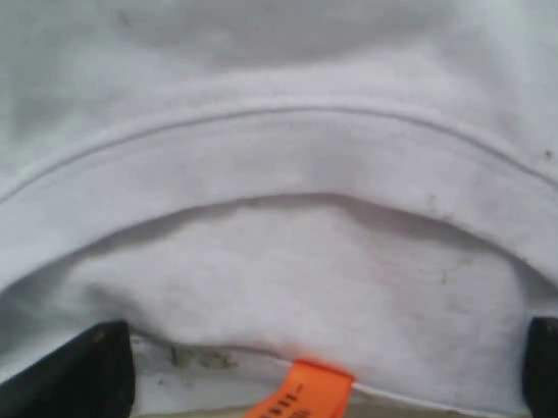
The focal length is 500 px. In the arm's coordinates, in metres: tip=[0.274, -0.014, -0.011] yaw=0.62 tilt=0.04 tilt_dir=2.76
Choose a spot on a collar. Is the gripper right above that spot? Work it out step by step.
Collar: at (326, 274)
Spot straight below the gripper: (331, 355)
Gap right in the image ≈ -0.001 m
Gap up in the image ≈ 0.021 m
Image right, in the arm's axes = (cos(yaw), sin(yaw)) = (cos(0.62), sin(0.62)) = (0.814, 0.581)
Image up, in the arm's axes = (-sin(yaw), cos(yaw)) = (-0.581, 0.814)
Move = gap right × image right + gap up × image up = -0.001 × (0.814, 0.581) + 0.021 × (-0.581, 0.814) = (-0.013, 0.017) m
Target = tip + move = (0.274, -0.014) + (-0.013, 0.017) = (0.261, 0.003) m
Distance to move = √((-0.013)² + 0.017²) = 0.021 m
Lined up (within 0.02 m)? 0.021 ≥ 0.02, so no
